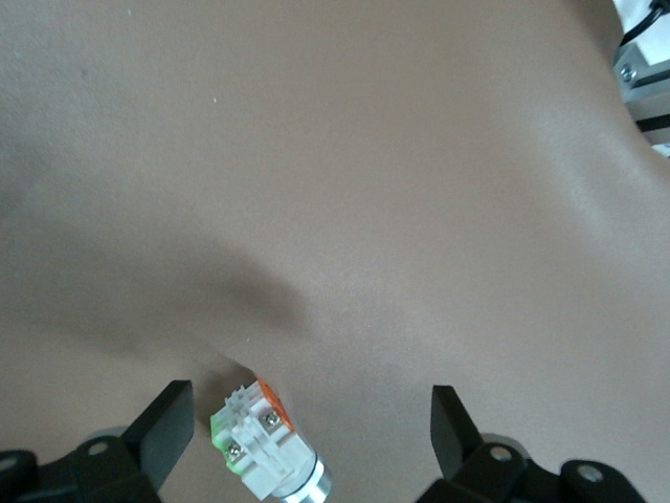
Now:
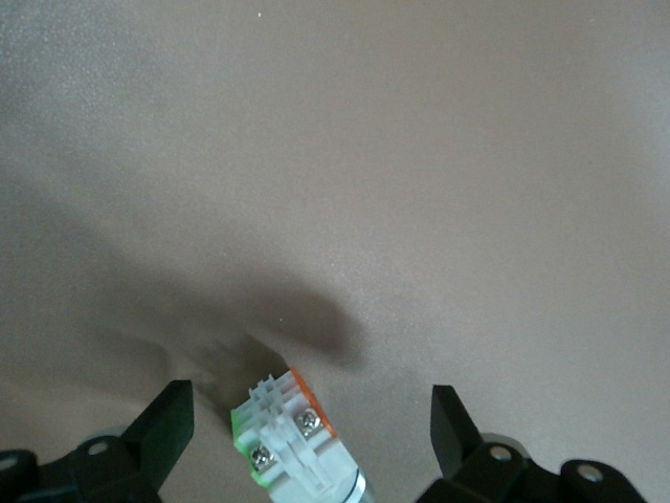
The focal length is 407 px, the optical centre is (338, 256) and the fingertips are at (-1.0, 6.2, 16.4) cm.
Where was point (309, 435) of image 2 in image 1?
[271, 430]
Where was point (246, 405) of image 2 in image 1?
[222, 410]
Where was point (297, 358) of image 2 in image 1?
[264, 370]
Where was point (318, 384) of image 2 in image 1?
[283, 390]
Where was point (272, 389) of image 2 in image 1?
[243, 396]
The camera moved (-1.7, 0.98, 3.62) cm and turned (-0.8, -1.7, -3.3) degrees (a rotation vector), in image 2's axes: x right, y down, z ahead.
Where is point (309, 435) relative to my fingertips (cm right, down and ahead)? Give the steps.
Match in image 1: (271, 430)
Lens distortion: small
Without the rotation = (271, 430) rotated by (0.8, 1.7, 3.3) degrees = (274, 419)
Parallax in x = 274 - 309 = -35 px
Pixels from centre = 274 - 338 = -64 px
Depth = (focal length × move right - pixels from centre × move ahead) / parallax = (407 × (-1.7) - (-64) × 3.62) / (-35) = (-691.9 - (-231.68)) / (-35) = -460.22 / (-35) = 13.1 cm
Right of the camera = (x - centre x) × depth / focal length = (309 - 338) × 13.1 / 407 = -0.9 cm
Down from the camera = (y - centre y) × depth / focal length = (435 - 256) × 13.1 / 407 = 5.8 cm
Offset = (right, down, depth) - fingertips = (-0.9, 5.8, 13.1) - (-1.0, 6.2, 16.4) = (0.1, -0.4, -3.3) cm
Would the fingertips close on that exact spot? maybe
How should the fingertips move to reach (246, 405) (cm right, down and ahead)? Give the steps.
Match in image 1: (222, 410)
Lens distortion: small
Without the rotation = (222, 410) rotated by (0.8, 1.7, 3.3) degrees = (227, 396)
Parallax in x = 227 - 246 = -19 px
Pixels from centre = 227 - 338 = -111 px
Depth = (focal length × move right - pixels from centre × move ahead) / parallax = (407 × (-1.7) - (-111) × 3.62) / (-19) = (-691.9 - (-401.82)) / (-19) = -290.08 / (-19) = 15.3 cm
Right of the camera = (x - centre x) × depth / focal length = (246 - 338) × 15.3 / 407 = -3.5 cm
Down from the camera = (y - centre y) × depth / focal length = (405 - 256) × 15.3 / 407 = 5.6 cm
Offset = (right, down, depth) - fingertips = (-3.5, 5.6, 15.3) - (-1.0, 6.2, 16.4) = (-2.5, -0.6, -1.1) cm
Would the fingertips close on that exact spot? maybe
